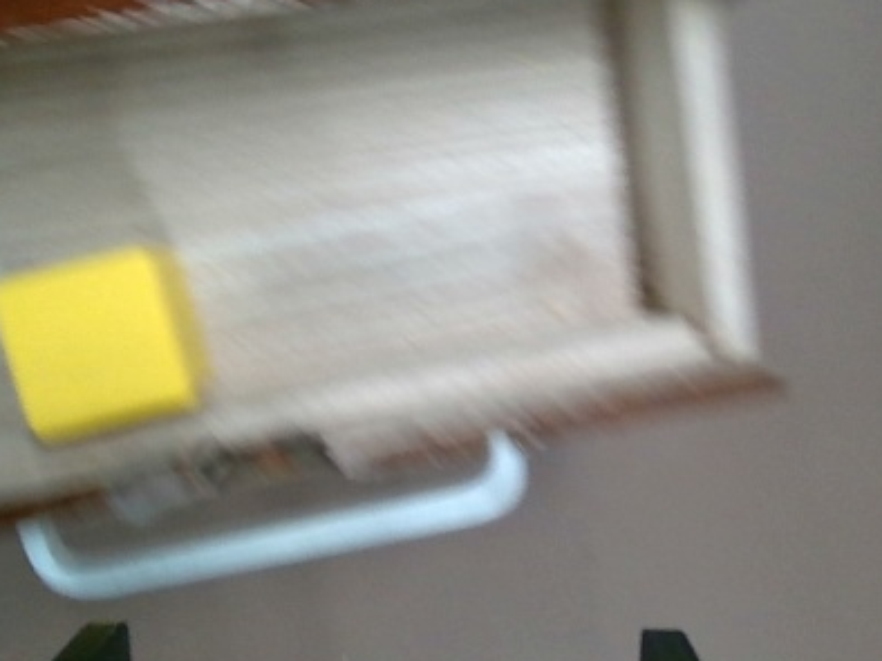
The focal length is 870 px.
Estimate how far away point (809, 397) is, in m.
0.480
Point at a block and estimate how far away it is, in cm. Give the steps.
Position in the image: (95, 343)
Edges: (78, 256), (123, 427)
Size in pixels = √((123 - 78)² + (427 - 256)²) = 177 px
Actual size ≈ 5.5 cm
Depth = focal length × actual size / size in pixels = 870 × 5.5 / 177 = 27.0 cm
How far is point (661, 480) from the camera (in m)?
0.471
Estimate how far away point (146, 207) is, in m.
0.309
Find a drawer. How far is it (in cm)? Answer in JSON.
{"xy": [357, 220], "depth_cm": 32.0}
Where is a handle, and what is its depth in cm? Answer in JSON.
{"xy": [294, 536], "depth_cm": 29.3}
